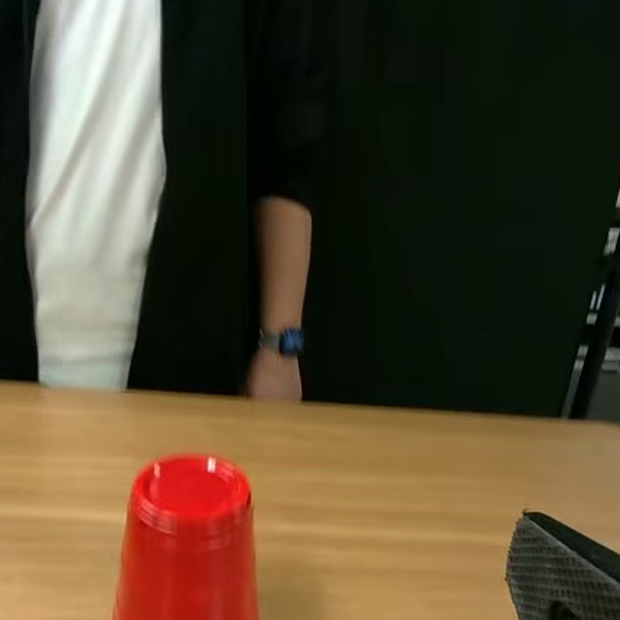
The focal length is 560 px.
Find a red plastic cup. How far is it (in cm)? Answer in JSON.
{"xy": [186, 610], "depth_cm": 26.3}
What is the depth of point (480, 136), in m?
0.801
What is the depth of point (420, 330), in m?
0.878
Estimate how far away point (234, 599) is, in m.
0.272
